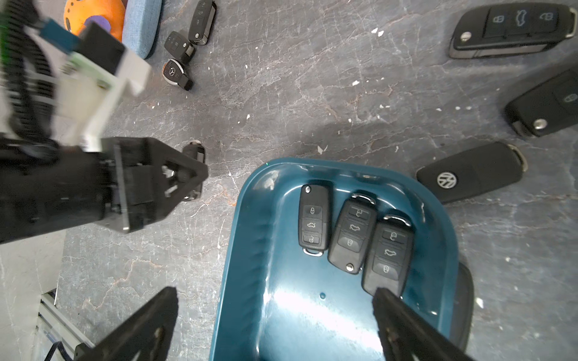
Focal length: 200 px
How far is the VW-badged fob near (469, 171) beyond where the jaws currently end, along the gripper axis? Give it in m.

About 0.085 m.

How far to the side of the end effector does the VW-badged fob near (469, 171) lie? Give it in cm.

Maybe 15.0 cm right.

